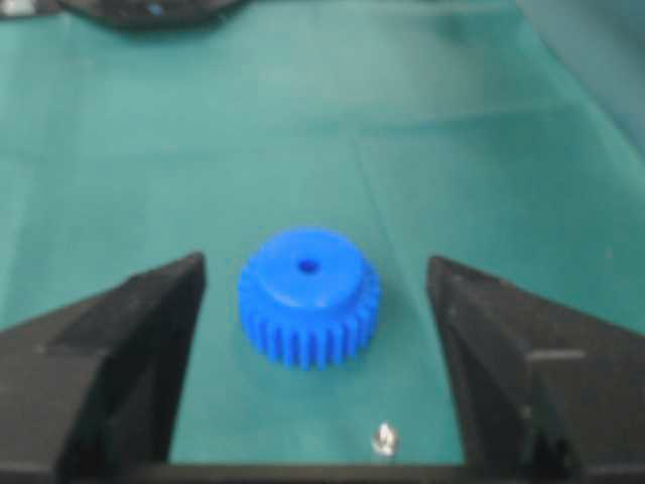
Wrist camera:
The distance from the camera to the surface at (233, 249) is 42.6 cm.
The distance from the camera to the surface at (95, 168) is 48.4 cm.
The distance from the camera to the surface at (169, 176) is 47.9 cm.
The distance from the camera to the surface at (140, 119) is 53.1 cm.
